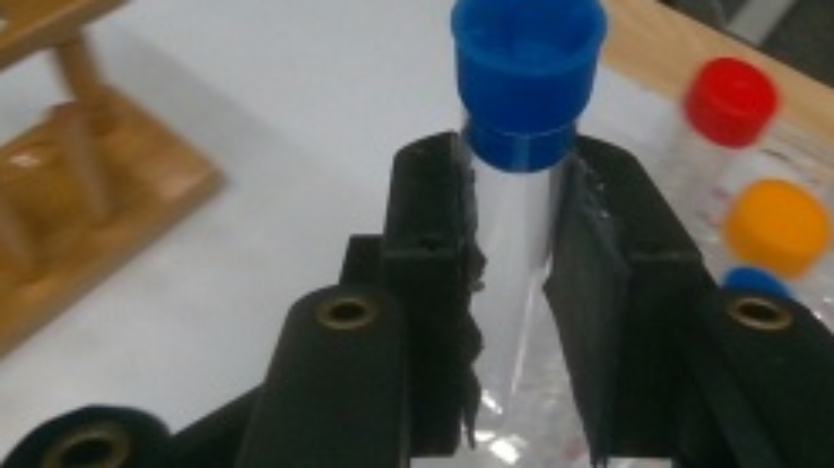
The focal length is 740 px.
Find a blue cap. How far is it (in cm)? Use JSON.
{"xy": [530, 18], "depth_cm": 7.0}
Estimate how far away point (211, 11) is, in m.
0.364
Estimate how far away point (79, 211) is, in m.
0.264
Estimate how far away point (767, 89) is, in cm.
17.4
